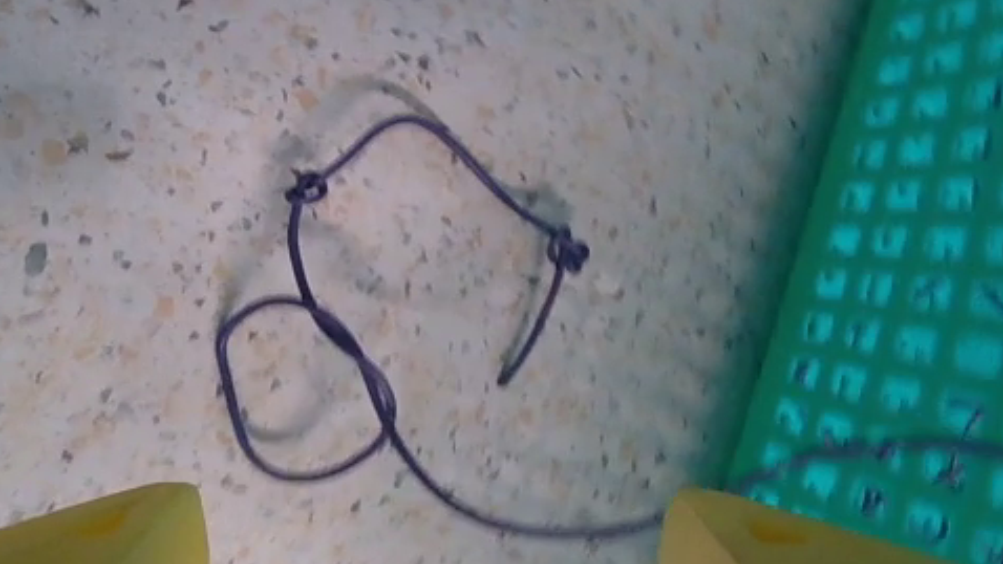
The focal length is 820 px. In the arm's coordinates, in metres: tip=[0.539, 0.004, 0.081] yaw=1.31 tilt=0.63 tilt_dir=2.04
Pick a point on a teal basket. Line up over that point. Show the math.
Teal basket: pixel (936, 307)
Where the gripper would land: (266, 393)
Gap right in the picture ≈ 0.117 m
Gap up in the picture ≈ 0.014 m
Picture right, in the arm's axes = (cos(yaw), sin(yaw)) = (cos(1.31), sin(1.31)) = (0.258, 0.966)
Picture up, in the arm's axes = (-sin(yaw), cos(yaw)) = (-0.966, 0.258)
Move = gap right × picture right + gap up × picture up = 0.117 × (0.258, 0.966) + 0.014 × (-0.966, 0.258) = (0.017, 0.117) m
Target = tip + move = (0.539, 0.004) + (0.017, 0.117) = (0.556, 0.121) m
Distance to move = √(0.017² + 0.117²) = 0.118 m
Already lined up (within 0.02 m)? 0.118 ≥ 0.02, so no
